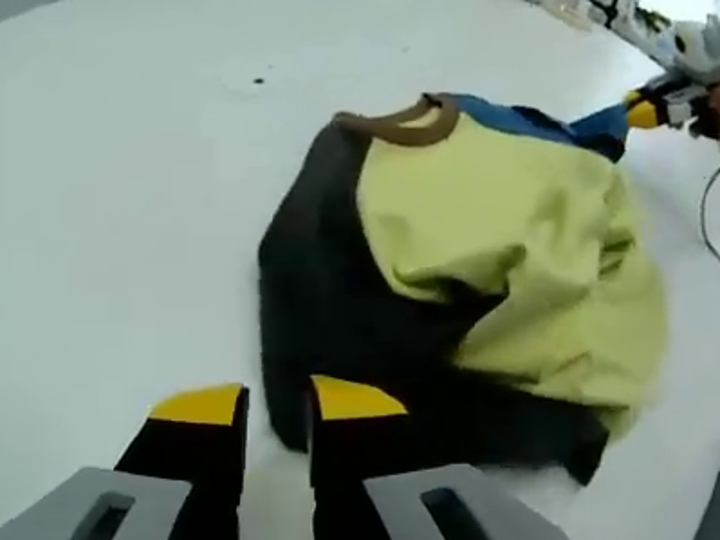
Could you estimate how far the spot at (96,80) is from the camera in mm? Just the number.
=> 289
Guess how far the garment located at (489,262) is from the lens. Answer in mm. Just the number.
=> 189
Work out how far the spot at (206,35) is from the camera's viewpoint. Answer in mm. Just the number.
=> 383
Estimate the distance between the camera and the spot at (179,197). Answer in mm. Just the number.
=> 227
